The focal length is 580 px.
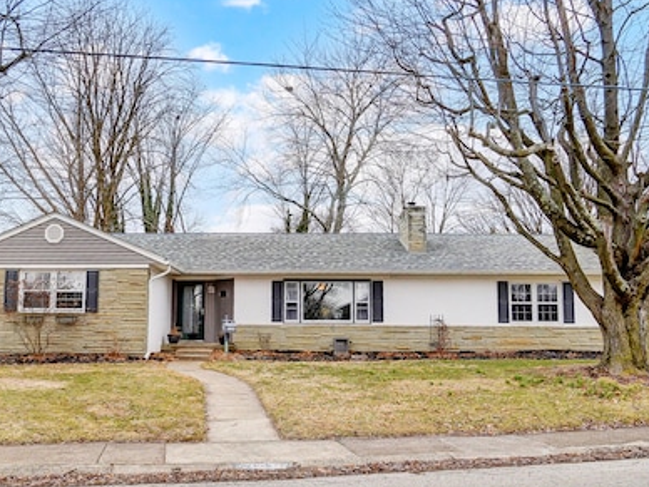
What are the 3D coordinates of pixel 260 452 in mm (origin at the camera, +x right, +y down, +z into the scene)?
(-704, 2275, 6158)

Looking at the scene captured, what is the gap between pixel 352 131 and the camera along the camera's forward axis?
99.4 ft

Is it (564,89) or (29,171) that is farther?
(29,171)

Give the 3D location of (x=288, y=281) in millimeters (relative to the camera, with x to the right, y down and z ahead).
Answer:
(-1199, 1271, 18816)

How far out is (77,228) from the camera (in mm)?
16572

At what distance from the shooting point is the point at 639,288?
37.1ft

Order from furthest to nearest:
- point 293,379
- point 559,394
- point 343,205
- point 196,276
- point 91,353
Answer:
point 343,205 → point 196,276 → point 91,353 → point 293,379 → point 559,394

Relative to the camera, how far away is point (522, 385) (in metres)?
10.7

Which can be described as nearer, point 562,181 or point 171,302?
point 562,181

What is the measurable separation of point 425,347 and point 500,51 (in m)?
10.0

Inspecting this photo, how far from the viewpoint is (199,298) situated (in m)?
20.1

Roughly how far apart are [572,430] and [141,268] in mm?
12367

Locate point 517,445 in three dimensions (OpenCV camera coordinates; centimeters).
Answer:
(221, 234, 680)

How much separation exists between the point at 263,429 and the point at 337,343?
1096 centimetres

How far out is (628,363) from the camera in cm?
1124

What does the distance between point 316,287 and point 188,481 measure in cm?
1393

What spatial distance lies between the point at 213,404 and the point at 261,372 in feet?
13.2

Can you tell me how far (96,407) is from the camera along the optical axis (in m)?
8.07

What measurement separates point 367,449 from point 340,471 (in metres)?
0.85

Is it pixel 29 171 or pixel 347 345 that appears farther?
pixel 29 171

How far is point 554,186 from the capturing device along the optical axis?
11510 mm

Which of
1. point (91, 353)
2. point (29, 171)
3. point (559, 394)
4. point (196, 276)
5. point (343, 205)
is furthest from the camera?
point (343, 205)

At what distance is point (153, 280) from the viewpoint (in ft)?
55.8
